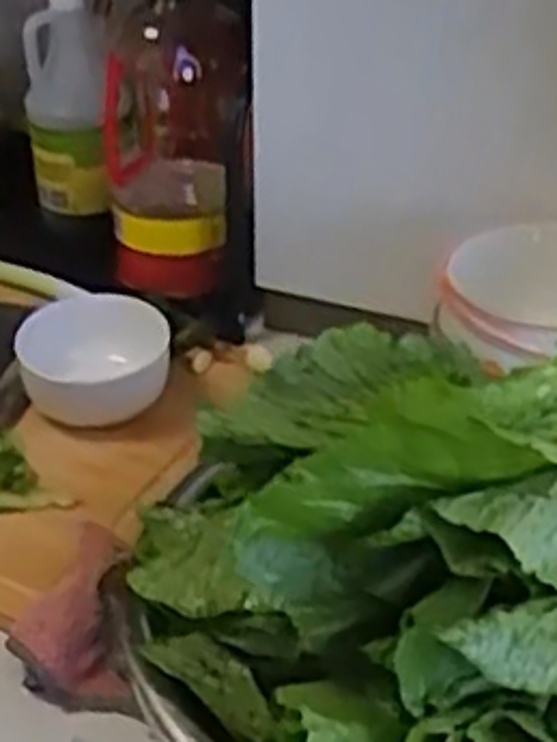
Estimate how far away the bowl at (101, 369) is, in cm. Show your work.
Edge pixels: (15, 358), (170, 358)
Actual span ≈ 10.6 cm
Span in pixels = 170 - 15 = 155 px
Focal length ≈ 1240 px
Depth = focal length · actual span / span in pixels = 1240 · 10.6 / 155 = 84.8 cm
